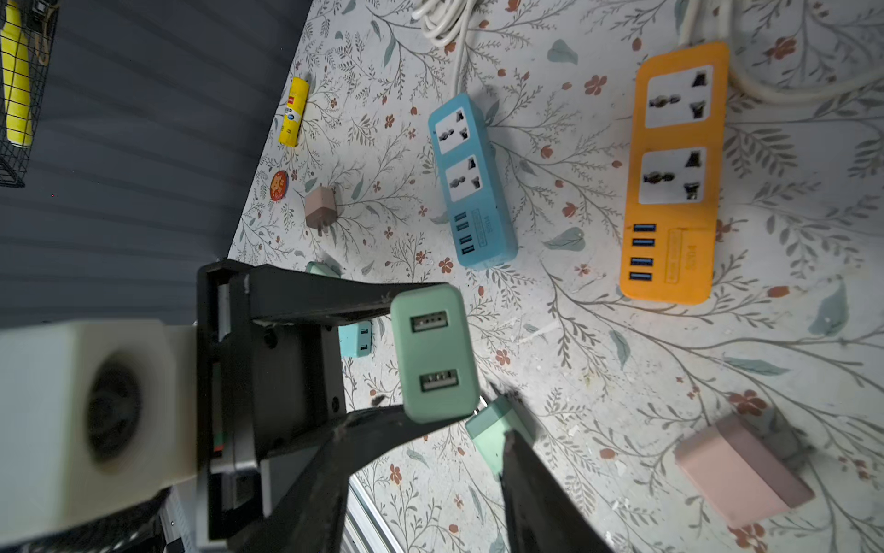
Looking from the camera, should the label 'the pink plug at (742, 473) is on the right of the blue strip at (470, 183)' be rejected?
no
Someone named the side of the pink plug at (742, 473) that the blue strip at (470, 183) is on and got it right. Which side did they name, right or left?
left
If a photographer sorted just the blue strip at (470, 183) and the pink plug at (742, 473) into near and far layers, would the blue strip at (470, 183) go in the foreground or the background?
the background
